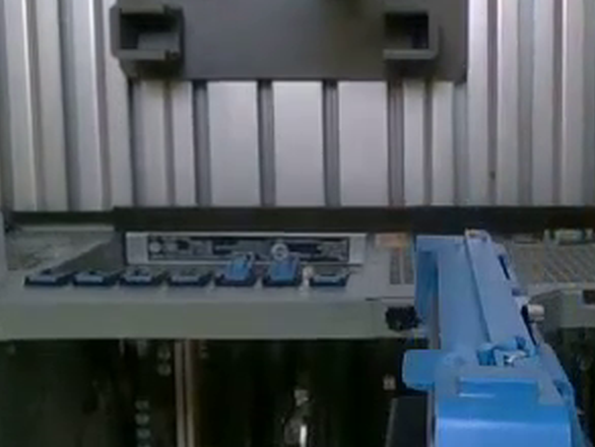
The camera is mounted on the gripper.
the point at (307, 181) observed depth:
0.489 metres
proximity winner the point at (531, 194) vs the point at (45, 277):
the point at (45, 277)
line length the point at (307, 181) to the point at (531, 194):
0.137 metres
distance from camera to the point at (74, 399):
0.435 metres
